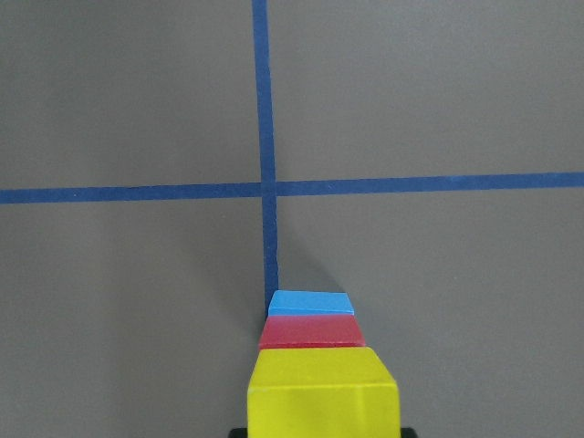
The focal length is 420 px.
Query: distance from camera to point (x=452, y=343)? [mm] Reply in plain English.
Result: Roughly 294 millimeters.
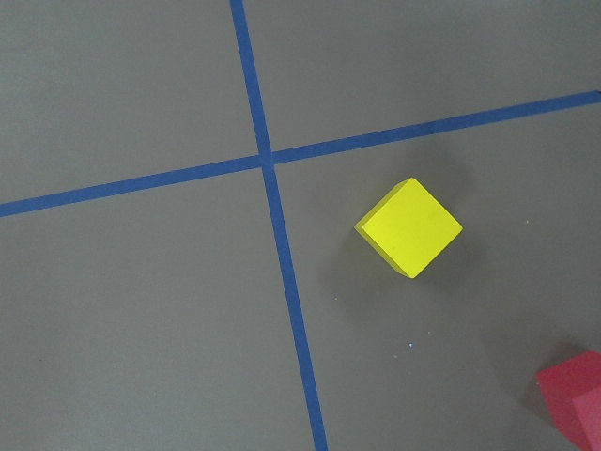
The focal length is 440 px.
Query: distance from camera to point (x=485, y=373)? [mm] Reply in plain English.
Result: Roughly 345 millimeters.
